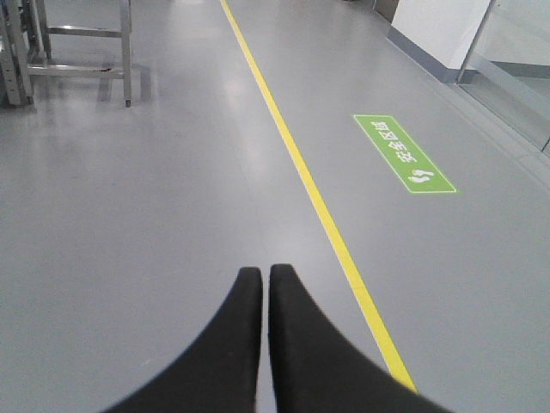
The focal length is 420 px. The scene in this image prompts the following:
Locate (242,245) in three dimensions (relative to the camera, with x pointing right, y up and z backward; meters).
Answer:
(-0.080, -0.209, -1.528)

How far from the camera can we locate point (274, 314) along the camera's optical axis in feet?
0.322

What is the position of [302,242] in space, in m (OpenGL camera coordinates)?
(0.143, -0.204, -1.587)

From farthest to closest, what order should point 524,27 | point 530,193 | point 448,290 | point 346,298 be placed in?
1. point 524,27
2. point 530,193
3. point 448,290
4. point 346,298

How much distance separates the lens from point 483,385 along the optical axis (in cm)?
123.5

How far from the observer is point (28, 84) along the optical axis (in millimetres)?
2028

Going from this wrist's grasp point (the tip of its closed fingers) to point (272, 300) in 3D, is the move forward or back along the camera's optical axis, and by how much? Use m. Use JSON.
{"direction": "back", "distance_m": 0.020}

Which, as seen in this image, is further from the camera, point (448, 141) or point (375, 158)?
point (448, 141)

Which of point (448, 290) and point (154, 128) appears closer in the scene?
point (448, 290)

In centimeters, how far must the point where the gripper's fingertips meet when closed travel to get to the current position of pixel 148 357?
115.2

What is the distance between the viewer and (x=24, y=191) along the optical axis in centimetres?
158.5

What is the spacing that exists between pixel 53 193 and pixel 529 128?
268.0 cm

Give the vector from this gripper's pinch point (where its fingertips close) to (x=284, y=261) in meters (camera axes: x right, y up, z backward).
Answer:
(0.068, -0.230, -1.379)

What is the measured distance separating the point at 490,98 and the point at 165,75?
7.193ft

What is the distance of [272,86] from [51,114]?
1.271 metres

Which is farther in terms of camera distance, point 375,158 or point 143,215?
point 375,158

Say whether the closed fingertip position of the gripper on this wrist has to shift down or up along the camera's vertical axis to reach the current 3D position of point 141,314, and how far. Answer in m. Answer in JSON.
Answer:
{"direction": "down", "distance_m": 0.340}

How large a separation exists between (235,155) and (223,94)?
632mm

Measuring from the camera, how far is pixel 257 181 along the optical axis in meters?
1.845

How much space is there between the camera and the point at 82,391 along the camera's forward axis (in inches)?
41.41

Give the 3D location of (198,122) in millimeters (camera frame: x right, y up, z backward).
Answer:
(-342, 333, -2172)

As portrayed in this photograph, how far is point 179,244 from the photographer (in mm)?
1486

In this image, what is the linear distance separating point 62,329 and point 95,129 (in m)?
1.074

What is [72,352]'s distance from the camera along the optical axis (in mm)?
1125

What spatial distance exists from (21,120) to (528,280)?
2240 millimetres

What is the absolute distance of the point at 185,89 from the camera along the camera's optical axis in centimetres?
245.0

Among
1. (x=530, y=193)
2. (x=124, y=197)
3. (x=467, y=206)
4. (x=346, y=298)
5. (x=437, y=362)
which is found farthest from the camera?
(x=530, y=193)
